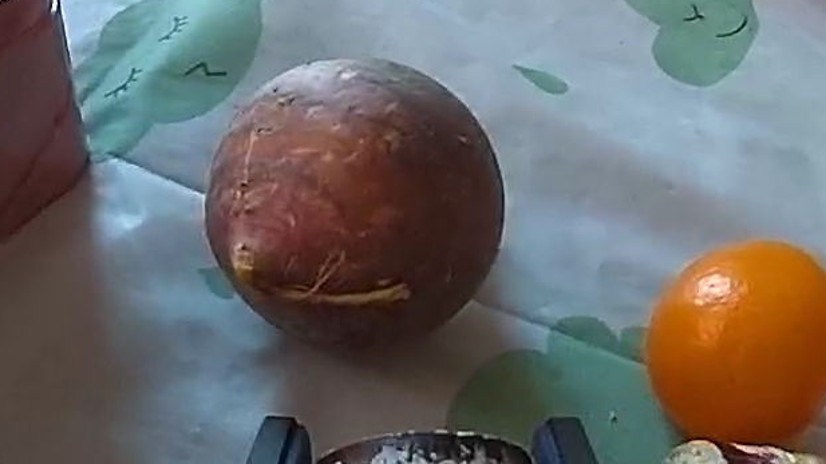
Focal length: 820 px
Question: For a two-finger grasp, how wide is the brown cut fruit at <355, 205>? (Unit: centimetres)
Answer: 4.6 cm

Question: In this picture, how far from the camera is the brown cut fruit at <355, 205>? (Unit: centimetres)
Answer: 11.4 cm

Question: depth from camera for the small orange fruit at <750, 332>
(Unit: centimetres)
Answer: 12.2 cm

